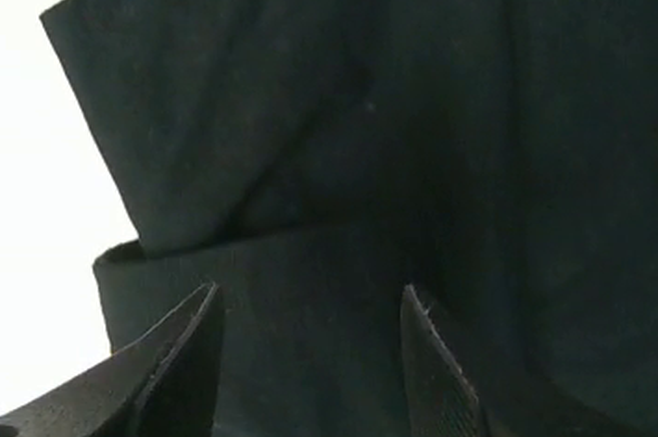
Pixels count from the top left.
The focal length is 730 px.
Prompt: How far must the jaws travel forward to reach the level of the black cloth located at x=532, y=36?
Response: 5.5 centimetres

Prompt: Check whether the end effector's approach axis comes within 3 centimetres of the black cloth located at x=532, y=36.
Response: no

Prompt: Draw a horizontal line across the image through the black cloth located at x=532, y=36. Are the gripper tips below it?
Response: yes

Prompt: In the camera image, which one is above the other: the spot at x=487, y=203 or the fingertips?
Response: the spot at x=487, y=203

